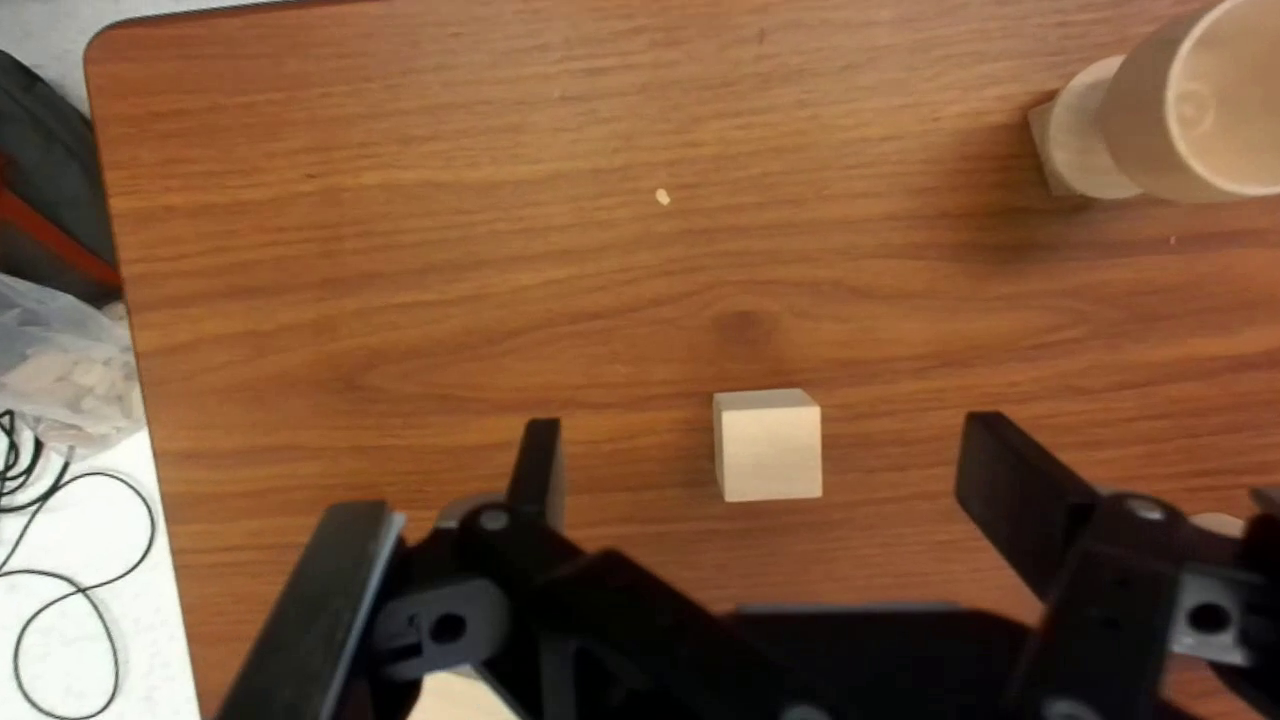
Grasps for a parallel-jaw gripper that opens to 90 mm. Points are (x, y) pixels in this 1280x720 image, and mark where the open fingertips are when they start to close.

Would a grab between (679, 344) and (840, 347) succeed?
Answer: No

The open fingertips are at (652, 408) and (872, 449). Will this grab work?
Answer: Yes

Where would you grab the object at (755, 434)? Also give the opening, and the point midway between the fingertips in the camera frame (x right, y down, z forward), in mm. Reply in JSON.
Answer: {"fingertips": [[686, 439], [838, 431]], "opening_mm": 54, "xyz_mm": [43, 26, 259]}

